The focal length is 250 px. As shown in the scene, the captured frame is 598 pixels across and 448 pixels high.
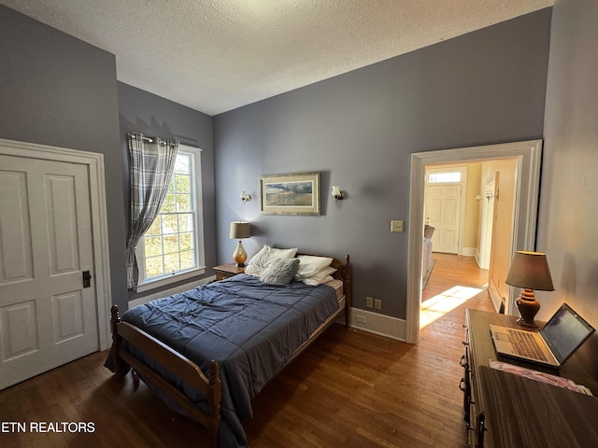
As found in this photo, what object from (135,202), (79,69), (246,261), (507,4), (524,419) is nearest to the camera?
(524,419)

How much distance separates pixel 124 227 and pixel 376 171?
302cm

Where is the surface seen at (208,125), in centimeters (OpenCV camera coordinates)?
(-151, -166, 421)

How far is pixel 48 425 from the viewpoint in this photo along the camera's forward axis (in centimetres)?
175

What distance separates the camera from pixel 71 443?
1.62 metres

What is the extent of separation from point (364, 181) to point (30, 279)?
3338 millimetres

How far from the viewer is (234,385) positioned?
4.95 feet

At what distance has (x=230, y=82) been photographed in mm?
3152

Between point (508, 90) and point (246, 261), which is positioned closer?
point (508, 90)

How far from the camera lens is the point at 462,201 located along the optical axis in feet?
22.9

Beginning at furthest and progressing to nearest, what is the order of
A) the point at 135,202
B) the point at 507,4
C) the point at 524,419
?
1. the point at 135,202
2. the point at 507,4
3. the point at 524,419

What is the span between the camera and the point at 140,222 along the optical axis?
3305 millimetres

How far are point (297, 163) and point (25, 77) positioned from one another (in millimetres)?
2649

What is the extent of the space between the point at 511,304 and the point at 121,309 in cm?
403

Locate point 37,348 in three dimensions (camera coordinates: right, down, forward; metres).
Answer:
(-2.34, 1.12, 2.25)

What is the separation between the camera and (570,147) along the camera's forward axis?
5.07ft

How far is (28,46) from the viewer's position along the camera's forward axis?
2.11 metres

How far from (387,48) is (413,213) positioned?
1679 millimetres

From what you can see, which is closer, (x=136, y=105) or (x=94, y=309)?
(x=94, y=309)

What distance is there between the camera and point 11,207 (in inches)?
81.7

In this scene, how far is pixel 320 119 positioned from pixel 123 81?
248 centimetres

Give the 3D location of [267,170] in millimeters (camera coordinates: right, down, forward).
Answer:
(-462, -794, 3707)

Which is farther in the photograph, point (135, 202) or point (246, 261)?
point (246, 261)
